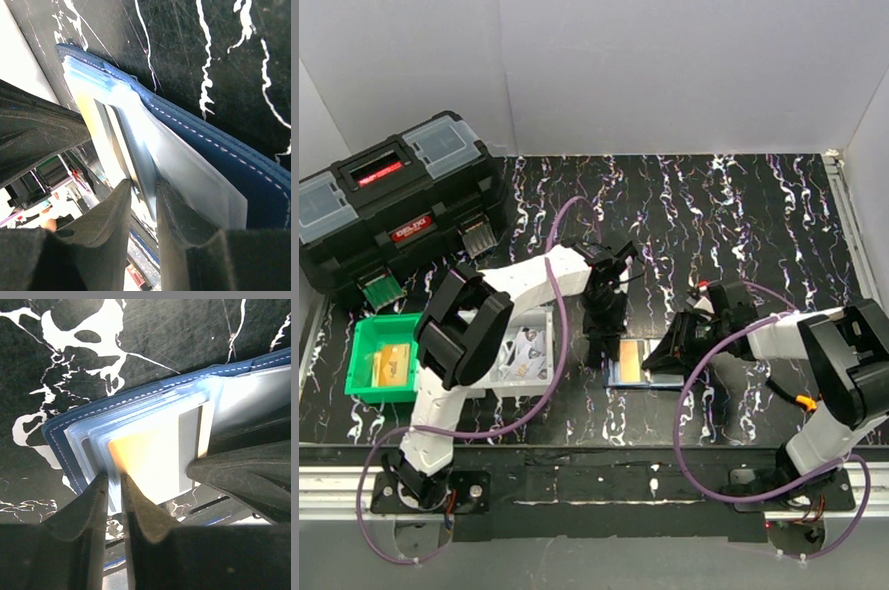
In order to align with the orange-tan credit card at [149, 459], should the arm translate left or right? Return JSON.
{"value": "right"}

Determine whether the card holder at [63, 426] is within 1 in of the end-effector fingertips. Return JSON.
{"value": false}

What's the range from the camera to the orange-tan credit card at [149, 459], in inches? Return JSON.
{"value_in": 5.5}

